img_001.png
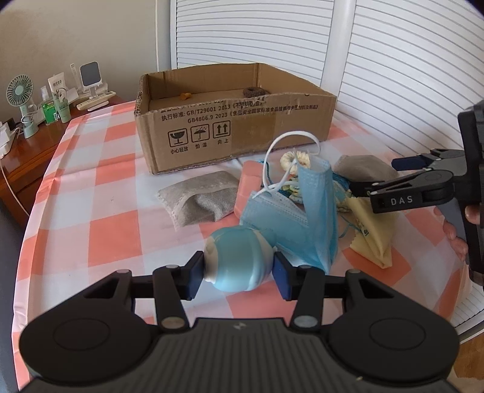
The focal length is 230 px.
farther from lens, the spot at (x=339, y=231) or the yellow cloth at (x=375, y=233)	The spot at (x=339, y=231).
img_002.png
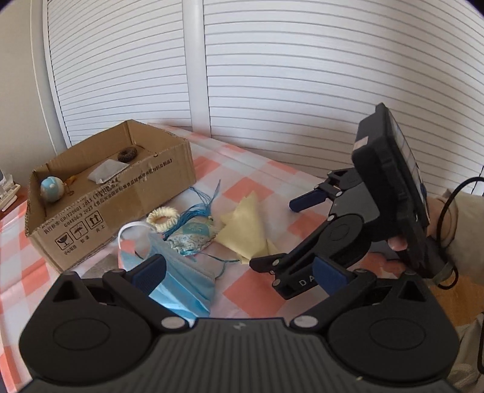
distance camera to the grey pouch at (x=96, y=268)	21.1 centimetres.
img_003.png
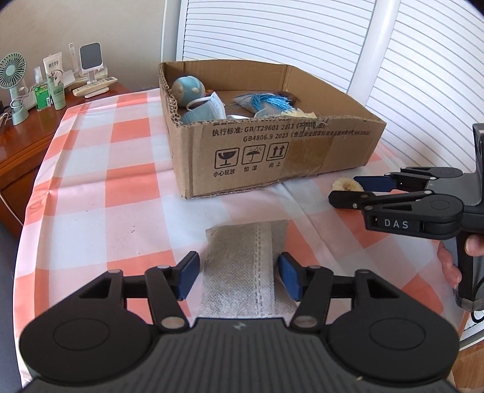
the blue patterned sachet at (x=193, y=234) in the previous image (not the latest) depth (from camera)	24.7 centimetres.
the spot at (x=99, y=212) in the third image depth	17.9 centimetres.
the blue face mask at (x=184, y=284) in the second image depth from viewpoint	16.4 centimetres.
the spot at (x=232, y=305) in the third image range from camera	13.4 centimetres.
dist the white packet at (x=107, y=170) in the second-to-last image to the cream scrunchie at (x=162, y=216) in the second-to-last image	14.8 centimetres.
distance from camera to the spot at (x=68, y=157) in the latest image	21.7 centimetres.
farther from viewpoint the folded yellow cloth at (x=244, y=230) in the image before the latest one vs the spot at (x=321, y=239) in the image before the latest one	The folded yellow cloth at (x=244, y=230) in the image before the latest one.
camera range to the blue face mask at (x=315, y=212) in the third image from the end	13.7 centimetres.
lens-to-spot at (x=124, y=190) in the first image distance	23.2 centimetres.
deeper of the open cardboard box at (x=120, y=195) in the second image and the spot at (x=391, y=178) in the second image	The open cardboard box at (x=120, y=195) in the second image.
